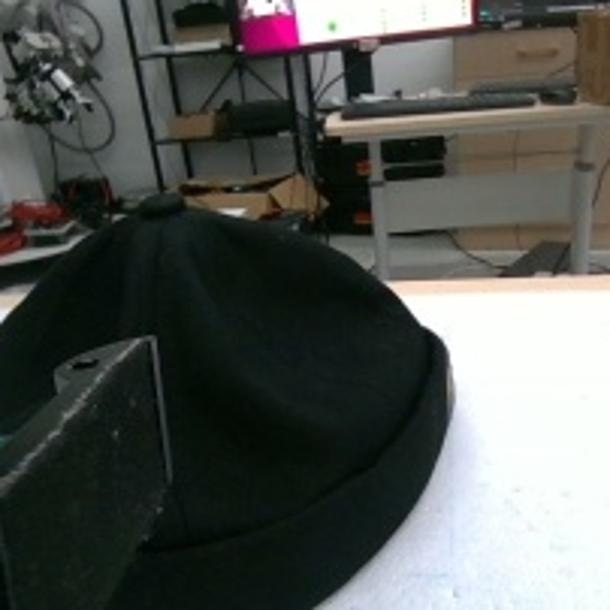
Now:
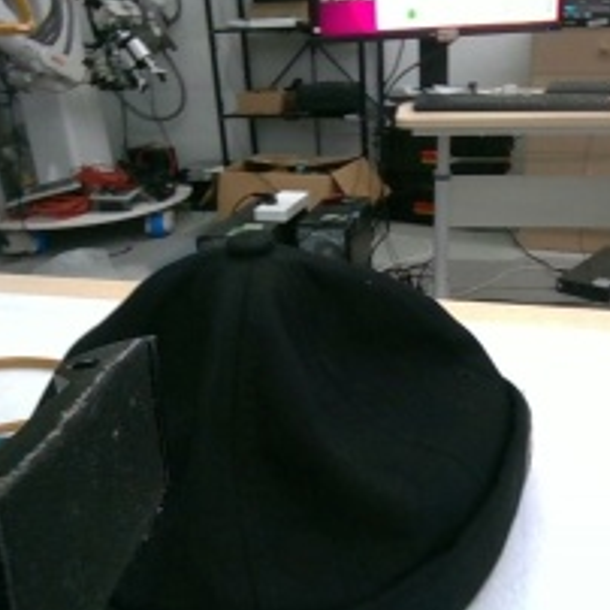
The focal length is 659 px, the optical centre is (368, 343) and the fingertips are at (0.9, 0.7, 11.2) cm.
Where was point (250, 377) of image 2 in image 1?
[167, 321]
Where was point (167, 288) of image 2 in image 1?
[84, 255]
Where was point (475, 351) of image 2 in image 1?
[393, 302]
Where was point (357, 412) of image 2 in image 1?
[278, 355]
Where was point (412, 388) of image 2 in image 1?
[332, 334]
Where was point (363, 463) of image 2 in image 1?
[284, 394]
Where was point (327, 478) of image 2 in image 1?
[249, 408]
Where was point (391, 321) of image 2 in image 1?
[306, 273]
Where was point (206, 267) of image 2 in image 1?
[121, 228]
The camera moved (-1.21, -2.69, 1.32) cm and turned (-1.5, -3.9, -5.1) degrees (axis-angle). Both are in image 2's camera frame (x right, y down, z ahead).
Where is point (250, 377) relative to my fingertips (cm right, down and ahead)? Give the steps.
Same point in image 1: (167, 321)
Lens distortion: small
Corrected for the turn = (167, 321) rotated by (1.5, 3.9, 5.1) degrees = (218, 289)
Parallax in y = 289 - 377 = -88 px
Pixels from centre = 289 - 343 = -54 px
Depth = (focal length × move down - pixels from centre × move ahead) / parallax = (659 × (-2.69) - (-54) × 1.32) / (-88) = (-1772.71 - (-71.28)) / (-88) = -1701.43 / (-88) = 19.3 cm
Right of the camera = (x - centre x) × depth / focal length = (250 - 368) × 19.3 / 659 = -3.5 cm
Down from the camera = (y - centre y) × depth / focal length = (377 - 343) × 19.3 / 659 = 1.0 cm
Offset = (right, down, depth) - fingertips = (-3.5, 1.0, 19.3) - (0.9, 0.7, 11.2) = (-4.4, 0.3, 8.1) cm
Between the fingers? no
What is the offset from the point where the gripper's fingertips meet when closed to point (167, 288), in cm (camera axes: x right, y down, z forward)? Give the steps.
Same point in image 1: (84, 255)
Lens distortion: small
Corrected for the turn = (84, 255) rotated by (1.5, 3.9, 5.1) degrees = (144, 217)
Parallax in y = 217 - 288 = -71 px
Pixels from centre = 217 - 343 = -126 px
Depth = (focal length × move down - pixels from centre × move ahead) / parallax = (659 × (-2.69) - (-126) × 1.32) / (-71) = (-1772.71 - (-166.32)) / (-71) = -1606.39 / (-71) = 22.6 cm
Right of the camera = (x - centre x) × depth / focal length = (167 - 368) × 22.6 / 659 = -6.9 cm
Down from the camera = (y - centre y) × depth / focal length = (288 - 343) × 22.6 / 659 = -1.9 cm
Offset = (right, down, depth) - fingertips = (-6.9, -1.9, 22.6) - (0.9, 0.7, 11.2) = (-7.8, -2.6, 11.4) cm
Between the fingers? no
